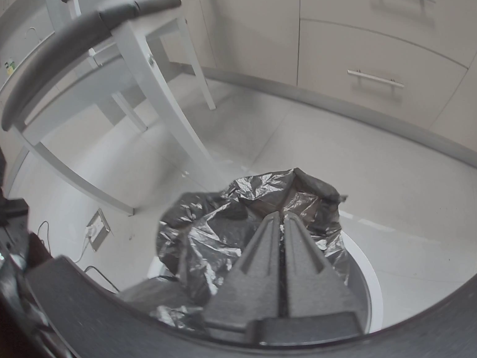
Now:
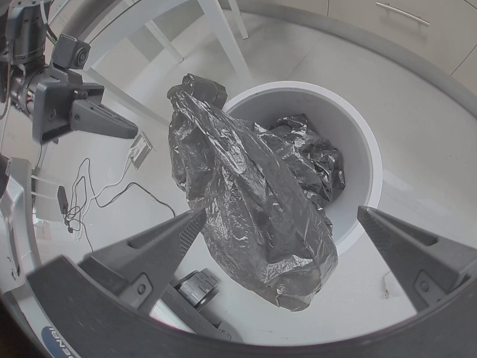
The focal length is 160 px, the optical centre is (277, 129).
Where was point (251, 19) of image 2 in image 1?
[220, 87]
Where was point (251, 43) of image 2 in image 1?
[218, 114]
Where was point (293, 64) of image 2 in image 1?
[263, 140]
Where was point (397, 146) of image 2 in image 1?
[385, 218]
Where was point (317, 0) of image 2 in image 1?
[285, 70]
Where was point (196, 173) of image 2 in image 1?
moved
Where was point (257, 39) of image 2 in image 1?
[225, 110]
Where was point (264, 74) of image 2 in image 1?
[233, 153]
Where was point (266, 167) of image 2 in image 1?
moved
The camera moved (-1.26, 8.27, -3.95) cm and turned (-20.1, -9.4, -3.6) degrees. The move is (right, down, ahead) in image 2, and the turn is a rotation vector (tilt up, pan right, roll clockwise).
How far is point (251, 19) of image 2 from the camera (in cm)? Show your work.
In image 1: (220, 87)
Lens distortion: too large to triangulate
Depth by eye ≈ 71.2 cm
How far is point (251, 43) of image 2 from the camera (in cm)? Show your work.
In image 1: (218, 114)
Lens distortion: too large to triangulate
Depth by eye ≈ 63.4 cm
